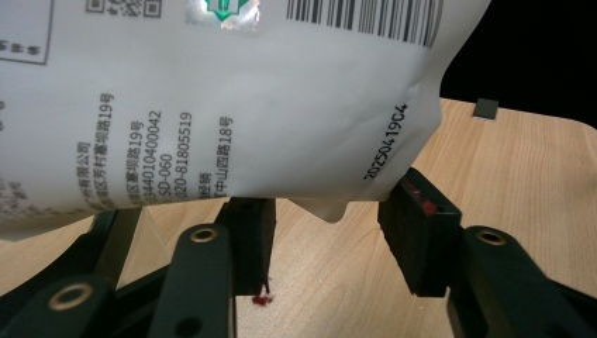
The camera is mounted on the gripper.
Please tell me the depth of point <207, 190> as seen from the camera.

around 65 mm

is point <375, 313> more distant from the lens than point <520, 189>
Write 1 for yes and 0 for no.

0

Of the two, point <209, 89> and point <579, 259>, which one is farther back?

point <579, 259>

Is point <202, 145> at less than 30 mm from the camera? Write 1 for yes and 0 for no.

0

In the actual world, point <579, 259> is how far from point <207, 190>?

around 215 mm

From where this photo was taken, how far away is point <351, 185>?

around 74 mm

